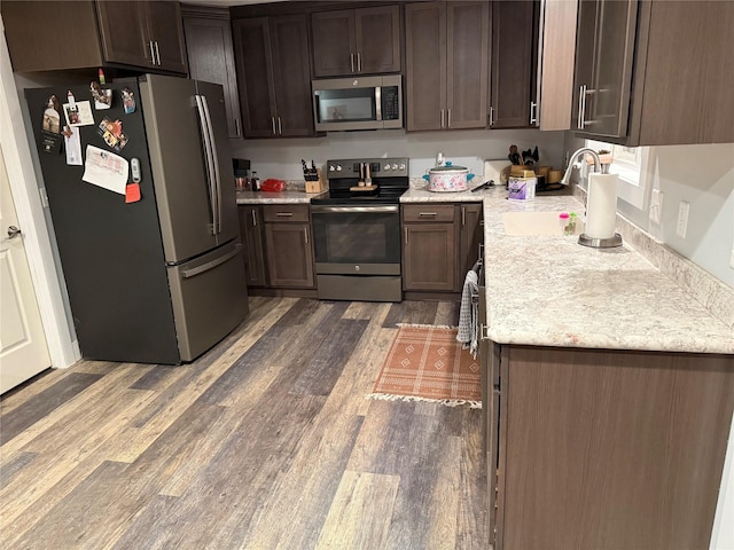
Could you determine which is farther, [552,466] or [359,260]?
[359,260]

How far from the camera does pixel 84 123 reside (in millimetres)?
2812

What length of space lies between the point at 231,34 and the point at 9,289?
8.27ft

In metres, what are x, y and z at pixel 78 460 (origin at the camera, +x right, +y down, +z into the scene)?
(-1.32, 0.85, 2.29)

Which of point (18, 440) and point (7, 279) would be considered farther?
point (7, 279)

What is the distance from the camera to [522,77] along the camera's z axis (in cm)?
369

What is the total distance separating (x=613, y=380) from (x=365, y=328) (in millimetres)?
2424

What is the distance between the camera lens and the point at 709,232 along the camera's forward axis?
4.77 ft

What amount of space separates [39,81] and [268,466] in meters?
2.64

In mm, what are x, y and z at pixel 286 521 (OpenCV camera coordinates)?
(-303, 926, 1870)

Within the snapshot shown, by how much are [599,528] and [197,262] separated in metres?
2.57

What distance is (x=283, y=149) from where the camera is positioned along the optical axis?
462cm

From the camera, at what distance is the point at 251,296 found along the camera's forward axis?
4445mm

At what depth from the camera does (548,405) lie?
4.46 feet

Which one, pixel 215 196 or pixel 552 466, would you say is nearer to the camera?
pixel 552 466

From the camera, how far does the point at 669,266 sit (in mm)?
1708

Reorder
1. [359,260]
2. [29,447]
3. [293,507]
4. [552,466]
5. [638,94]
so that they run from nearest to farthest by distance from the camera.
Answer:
[638,94], [552,466], [293,507], [29,447], [359,260]

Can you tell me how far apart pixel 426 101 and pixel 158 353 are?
8.72 feet

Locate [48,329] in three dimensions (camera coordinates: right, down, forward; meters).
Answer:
(-2.01, 0.34, 3.15)

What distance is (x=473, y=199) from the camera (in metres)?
3.71

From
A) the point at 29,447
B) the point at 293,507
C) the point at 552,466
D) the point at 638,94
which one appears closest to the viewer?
the point at 638,94

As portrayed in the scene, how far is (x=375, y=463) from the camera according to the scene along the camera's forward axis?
2.17m

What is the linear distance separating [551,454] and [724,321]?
1.88 feet
